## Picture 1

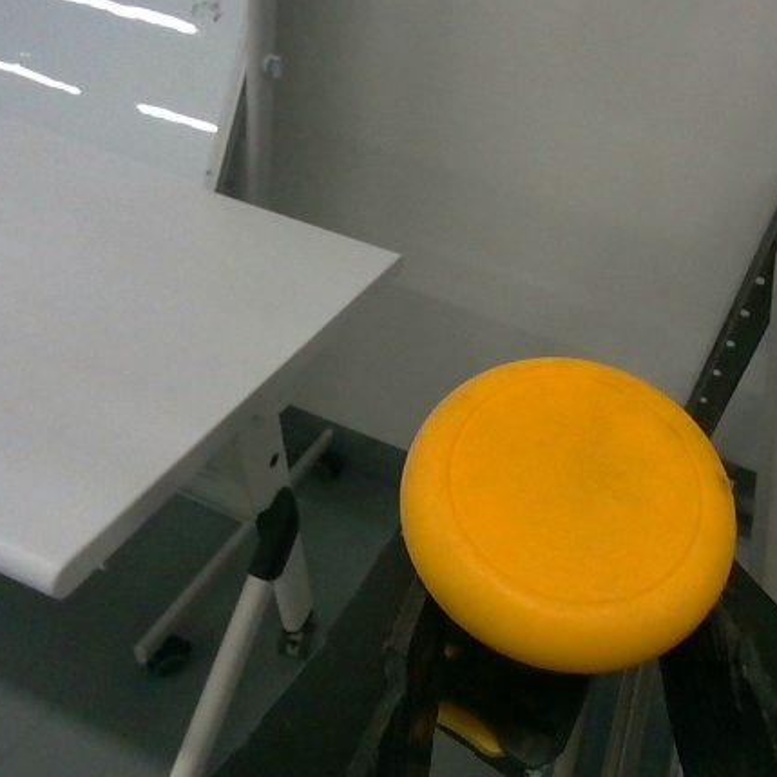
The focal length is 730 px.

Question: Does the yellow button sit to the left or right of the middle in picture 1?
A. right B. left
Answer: A

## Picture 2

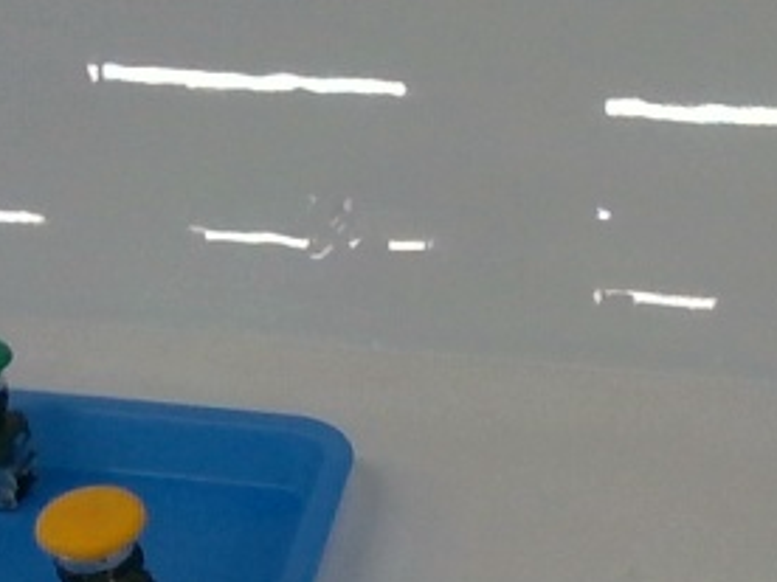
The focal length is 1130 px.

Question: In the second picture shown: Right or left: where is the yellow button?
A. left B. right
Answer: A

